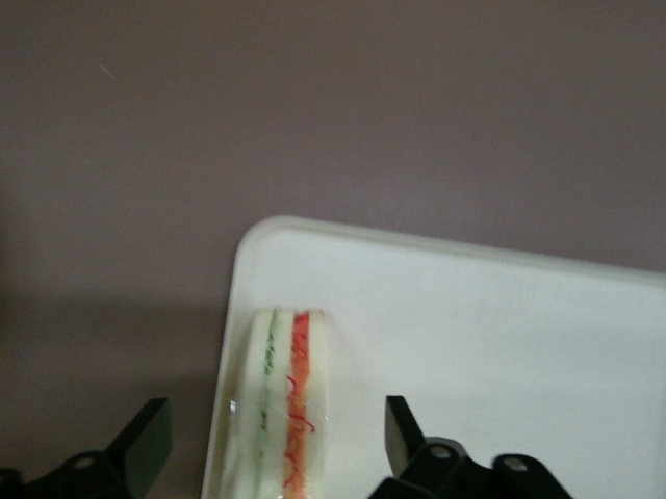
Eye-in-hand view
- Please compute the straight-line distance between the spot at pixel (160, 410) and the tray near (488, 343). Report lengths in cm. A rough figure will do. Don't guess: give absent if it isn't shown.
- 25 cm.
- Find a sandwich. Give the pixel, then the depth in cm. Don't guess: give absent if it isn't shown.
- (283, 411), 23 cm
